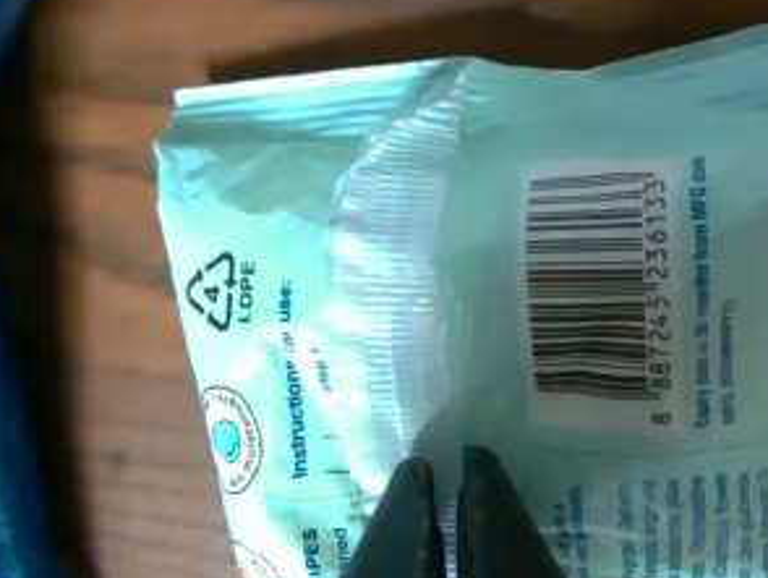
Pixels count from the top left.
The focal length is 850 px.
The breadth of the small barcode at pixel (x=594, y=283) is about 16mm.
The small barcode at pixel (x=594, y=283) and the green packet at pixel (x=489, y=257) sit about 13mm from each other.
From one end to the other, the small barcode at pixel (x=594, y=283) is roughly 27mm.
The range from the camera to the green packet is 106mm.
